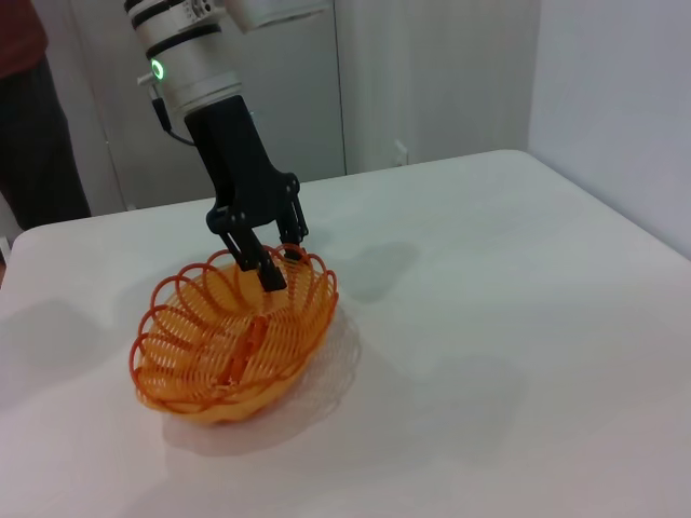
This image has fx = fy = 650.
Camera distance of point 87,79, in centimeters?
approximately 157.4 centimeters
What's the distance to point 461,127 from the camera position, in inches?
approximately 45.0 inches
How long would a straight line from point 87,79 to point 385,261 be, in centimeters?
approximately 123.9 centimeters
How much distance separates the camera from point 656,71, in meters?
approximately 0.603 meters
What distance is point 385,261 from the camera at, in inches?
approximately 24.5 inches
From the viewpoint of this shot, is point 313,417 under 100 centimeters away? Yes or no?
yes
